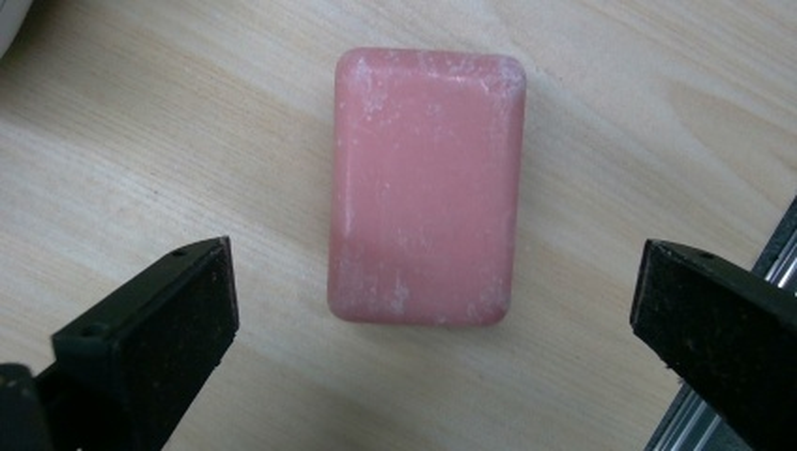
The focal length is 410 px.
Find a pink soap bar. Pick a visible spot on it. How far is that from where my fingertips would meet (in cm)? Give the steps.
Where the fingertips would meet: pixel (429, 256), depth ≈ 11.2 cm
Pink soap bar: pixel (429, 106), depth ≈ 10.9 cm
Forward = object depth - fingertip depth = 10.9 - 11.2 = -0.3 cm
Right of the fingertips ≈ 0.0 cm
Down from the fingertips ≈ -4.0 cm
Total distance = √(forward² + right² + down²) = √((-0.3)² + 0.0² + (-4.0)²) = 4.0 cm
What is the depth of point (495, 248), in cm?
11.3
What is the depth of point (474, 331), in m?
0.146
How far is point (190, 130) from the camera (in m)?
0.137
